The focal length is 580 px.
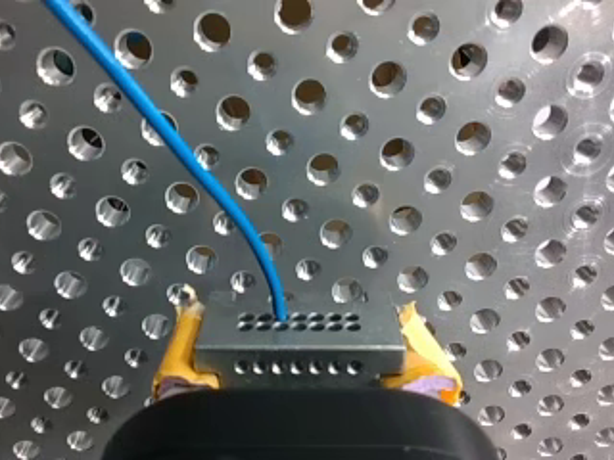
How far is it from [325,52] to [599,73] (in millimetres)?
71

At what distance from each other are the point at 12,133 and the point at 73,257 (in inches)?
1.51

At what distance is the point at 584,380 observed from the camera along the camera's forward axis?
7.79 inches

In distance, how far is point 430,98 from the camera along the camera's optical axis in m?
0.155

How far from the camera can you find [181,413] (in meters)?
0.083

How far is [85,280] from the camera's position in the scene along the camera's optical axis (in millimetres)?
170

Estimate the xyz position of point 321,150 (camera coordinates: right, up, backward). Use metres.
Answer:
(0.004, 0.021, -0.156)

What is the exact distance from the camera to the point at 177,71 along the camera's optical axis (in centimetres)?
14.6

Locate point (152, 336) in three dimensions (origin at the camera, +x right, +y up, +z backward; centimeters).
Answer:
(-4.9, -3.4, -18.0)

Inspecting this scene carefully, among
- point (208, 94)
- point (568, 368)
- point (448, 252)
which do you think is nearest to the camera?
point (208, 94)

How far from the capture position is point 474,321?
0.611 ft

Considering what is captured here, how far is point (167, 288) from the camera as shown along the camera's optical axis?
17.3 centimetres

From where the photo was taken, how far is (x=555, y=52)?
0.490 feet

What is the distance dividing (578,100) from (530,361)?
0.279ft

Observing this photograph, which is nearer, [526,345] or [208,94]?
[208,94]

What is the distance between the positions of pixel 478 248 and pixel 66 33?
0.125 metres

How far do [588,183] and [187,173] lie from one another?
4.37 inches

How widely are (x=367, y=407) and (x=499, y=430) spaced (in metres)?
0.141

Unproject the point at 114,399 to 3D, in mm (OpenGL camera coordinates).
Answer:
(-64, -57, -190)

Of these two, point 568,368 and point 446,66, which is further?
point 568,368

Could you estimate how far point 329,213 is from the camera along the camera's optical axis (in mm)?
164

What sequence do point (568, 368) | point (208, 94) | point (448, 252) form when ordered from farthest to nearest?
point (568, 368)
point (448, 252)
point (208, 94)

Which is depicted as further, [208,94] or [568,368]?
[568,368]
